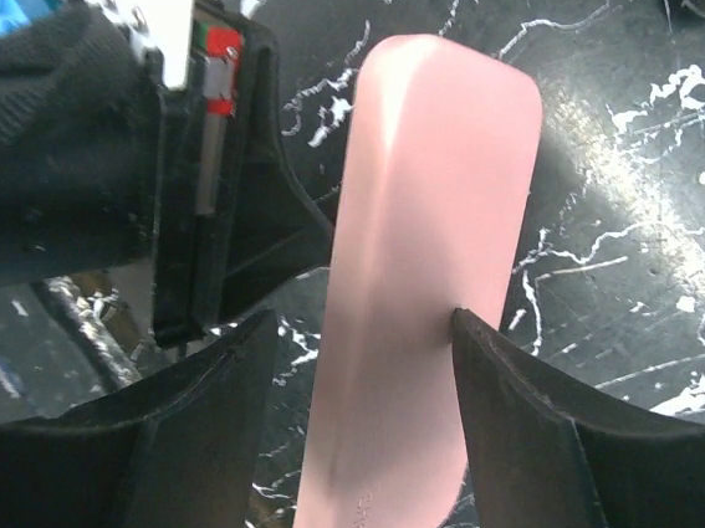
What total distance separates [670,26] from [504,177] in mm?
93

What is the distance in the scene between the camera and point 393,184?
0.402ft

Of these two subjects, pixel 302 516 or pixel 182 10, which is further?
pixel 302 516

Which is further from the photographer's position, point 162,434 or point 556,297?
point 556,297

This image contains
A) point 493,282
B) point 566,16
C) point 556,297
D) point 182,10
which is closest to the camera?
point 182,10

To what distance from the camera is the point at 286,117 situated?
0.754 ft

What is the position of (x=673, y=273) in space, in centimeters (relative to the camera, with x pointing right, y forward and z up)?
(12.6, 18.6, -0.4)

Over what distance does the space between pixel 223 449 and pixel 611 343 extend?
0.551 feet

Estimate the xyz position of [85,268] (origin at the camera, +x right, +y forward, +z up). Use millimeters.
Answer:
(-70, 130, -1)

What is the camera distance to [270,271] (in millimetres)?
193

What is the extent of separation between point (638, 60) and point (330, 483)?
0.599ft

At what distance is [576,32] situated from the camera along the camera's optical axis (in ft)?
0.60

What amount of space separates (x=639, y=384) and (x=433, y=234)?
129mm

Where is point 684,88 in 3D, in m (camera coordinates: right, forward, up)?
(0.122, 0.173, 0.065)

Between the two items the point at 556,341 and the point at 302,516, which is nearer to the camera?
the point at 302,516

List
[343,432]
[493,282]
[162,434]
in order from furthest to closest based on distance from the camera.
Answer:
[493,282], [343,432], [162,434]

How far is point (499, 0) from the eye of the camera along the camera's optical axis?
0.19 metres

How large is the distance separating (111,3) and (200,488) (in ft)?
0.39

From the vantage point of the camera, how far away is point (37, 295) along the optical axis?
321 millimetres

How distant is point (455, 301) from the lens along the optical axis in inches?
5.86

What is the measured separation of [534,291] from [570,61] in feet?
0.30

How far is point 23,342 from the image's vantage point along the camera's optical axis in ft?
1.08

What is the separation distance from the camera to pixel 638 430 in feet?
0.20
